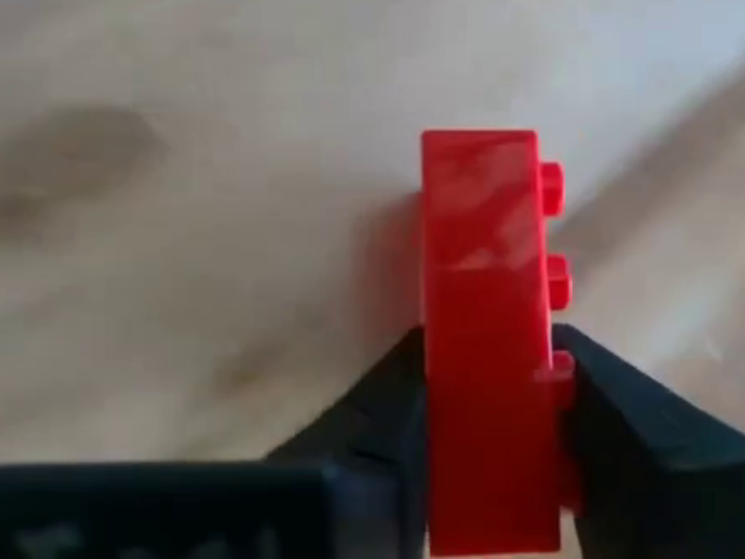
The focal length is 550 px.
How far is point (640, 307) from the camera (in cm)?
13.4
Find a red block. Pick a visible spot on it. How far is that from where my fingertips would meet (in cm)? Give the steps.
Where the fingertips would meet: pixel (493, 349), depth ≈ 10.9 cm
Red block: pixel (500, 473), depth ≈ 8.1 cm
Ahead = object depth - fingertip depth = 8.1 - 10.9 = -2.8 cm
Right of the fingertips ≈ -0.2 cm
Down from the fingertips ≈ 1.4 cm
Total distance = √(ahead² + right² + down²) = √((-2.8)² + (-0.2)² + 1.4²) = 3.1 cm
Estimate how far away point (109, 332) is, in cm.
9.5
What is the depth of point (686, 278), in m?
0.140
